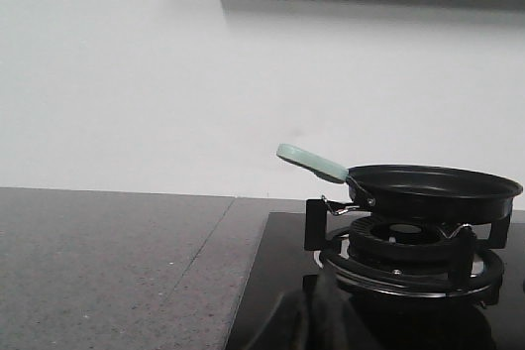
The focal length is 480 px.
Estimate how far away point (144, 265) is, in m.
0.46
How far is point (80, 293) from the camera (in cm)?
39.8
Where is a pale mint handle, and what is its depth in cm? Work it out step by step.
Pixel: (327, 169)
Opposite edges: (277, 149), (346, 177)
Size in the image = sqrt((346 - 277)^2 + (177 - 149)^2) = 74 px
Physical size: about 6.2 cm
Distance = focal length * physical size / size in the image = 480 * 6.2 / 74 = 40.2 cm
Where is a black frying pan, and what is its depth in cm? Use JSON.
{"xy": [377, 188], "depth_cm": 40.2}
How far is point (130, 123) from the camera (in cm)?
71.2
